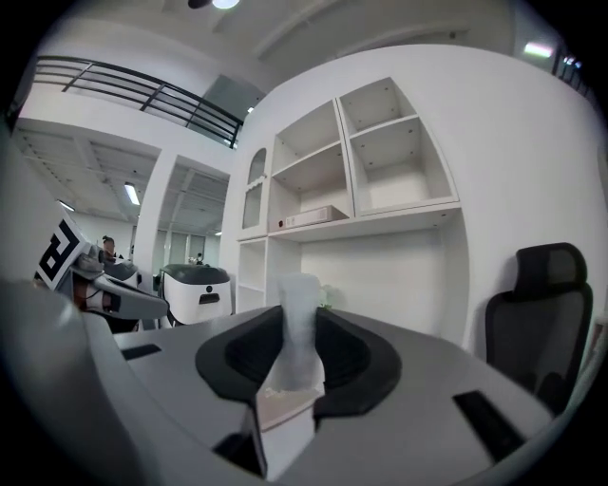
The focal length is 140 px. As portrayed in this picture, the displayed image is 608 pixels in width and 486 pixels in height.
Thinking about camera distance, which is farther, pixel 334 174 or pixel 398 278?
pixel 334 174

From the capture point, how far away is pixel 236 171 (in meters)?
1.755

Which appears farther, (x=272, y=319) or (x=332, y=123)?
(x=332, y=123)

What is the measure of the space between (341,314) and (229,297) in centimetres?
128.5

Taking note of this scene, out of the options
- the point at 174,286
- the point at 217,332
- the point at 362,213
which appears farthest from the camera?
the point at 174,286

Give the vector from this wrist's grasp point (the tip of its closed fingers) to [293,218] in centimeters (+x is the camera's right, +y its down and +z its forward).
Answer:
(-2.9, -13.6, 47.0)

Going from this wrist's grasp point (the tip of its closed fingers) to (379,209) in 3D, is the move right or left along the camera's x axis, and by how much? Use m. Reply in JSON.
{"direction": "right", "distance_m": 0.225}

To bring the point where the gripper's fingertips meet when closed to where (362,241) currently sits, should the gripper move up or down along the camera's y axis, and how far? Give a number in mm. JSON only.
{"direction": "up", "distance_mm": 42}

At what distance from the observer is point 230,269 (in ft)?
4.698

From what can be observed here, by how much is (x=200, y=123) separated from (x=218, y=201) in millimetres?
1889

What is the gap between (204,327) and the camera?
2.57 inches

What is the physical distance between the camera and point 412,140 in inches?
15.91

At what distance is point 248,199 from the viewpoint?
2.732 ft

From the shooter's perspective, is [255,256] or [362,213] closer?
[362,213]

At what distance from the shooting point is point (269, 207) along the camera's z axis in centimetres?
69.2

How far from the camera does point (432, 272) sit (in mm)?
429

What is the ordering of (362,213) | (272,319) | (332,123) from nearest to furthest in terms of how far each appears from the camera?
(272,319) → (362,213) → (332,123)

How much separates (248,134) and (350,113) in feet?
6.034

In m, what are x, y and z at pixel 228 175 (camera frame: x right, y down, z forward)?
(-1.097, -0.958, 1.905)

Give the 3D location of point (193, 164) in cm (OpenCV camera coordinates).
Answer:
(-148.3, -101.9, 155.4)

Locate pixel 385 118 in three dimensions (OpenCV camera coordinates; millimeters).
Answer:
(455, -664, 580)

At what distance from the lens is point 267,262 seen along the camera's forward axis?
25.67 inches

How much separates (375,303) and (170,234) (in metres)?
7.578

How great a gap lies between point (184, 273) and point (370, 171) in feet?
4.398

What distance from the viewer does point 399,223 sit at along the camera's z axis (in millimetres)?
403

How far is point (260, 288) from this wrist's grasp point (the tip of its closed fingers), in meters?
0.637

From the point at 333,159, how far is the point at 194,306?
1.253m
